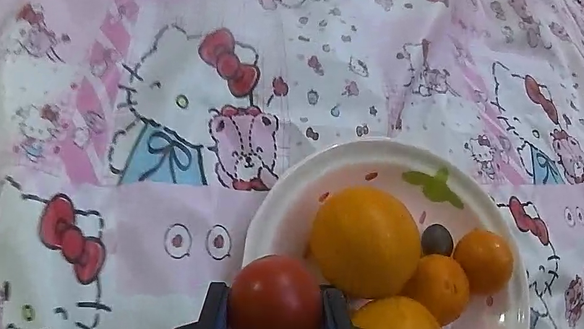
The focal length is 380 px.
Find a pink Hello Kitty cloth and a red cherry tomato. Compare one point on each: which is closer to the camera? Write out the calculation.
Pink Hello Kitty cloth: pixel (180, 7), depth ≈ 27.0 cm
Red cherry tomato: pixel (273, 306), depth ≈ 10.4 cm
Depths: 10.4 < 27.0
Closer: red cherry tomato
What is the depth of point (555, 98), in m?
0.323
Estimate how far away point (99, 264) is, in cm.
18.1
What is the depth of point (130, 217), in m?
0.194
